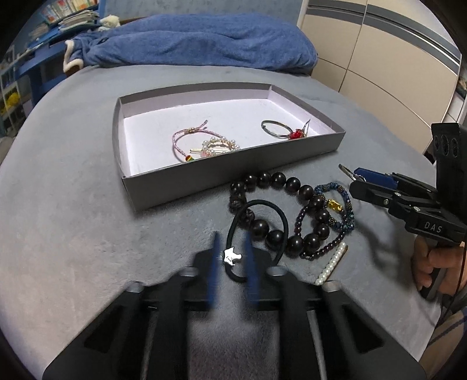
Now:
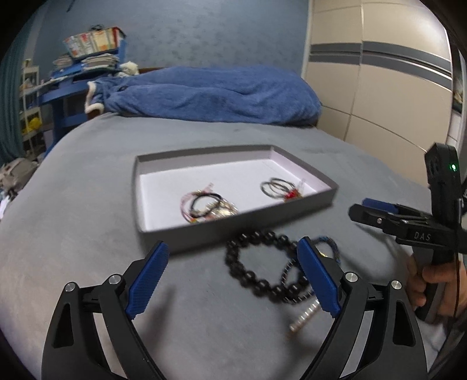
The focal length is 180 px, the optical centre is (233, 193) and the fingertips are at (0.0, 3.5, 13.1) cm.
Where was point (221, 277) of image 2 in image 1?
[226, 229]
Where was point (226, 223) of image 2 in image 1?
[227, 161]
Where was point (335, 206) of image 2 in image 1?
[339, 153]
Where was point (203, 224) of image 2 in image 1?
[200, 162]
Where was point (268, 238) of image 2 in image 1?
[277, 181]
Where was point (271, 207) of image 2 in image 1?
[277, 144]
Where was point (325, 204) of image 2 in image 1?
[330, 149]
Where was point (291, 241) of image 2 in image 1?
[302, 185]
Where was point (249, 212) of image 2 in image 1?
[253, 148]
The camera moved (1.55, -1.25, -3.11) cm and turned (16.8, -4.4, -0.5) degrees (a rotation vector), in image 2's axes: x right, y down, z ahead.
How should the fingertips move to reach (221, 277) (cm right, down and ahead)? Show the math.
Match in image 1: (226, 229)
Lens distortion: too large to triangulate
Estimated depth ~ 15.0 cm
Right of the camera ~ -1.1 cm
Down from the camera ~ 7.6 cm
From the fingertips = (right, down, depth) - fingertips = (-1.1, 7.6, 15.0) - (0.0, 3.5, 13.1) = (-1.1, 4.1, 1.9) cm
Between the fingers? no
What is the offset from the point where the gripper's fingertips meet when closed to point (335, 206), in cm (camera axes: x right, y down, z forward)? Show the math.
Match in image 1: (339, 153)
Lens distortion: too large to triangulate
Estimated depth ~ 27.6 cm
Right of the camera ~ 17.6 cm
Down from the camera ~ 2.3 cm
From the fingertips = (right, down, depth) - fingertips = (17.6, 2.3, 27.6) - (0.0, 3.5, 13.1) = (17.6, -1.2, 14.5) cm
Between the fingers? no
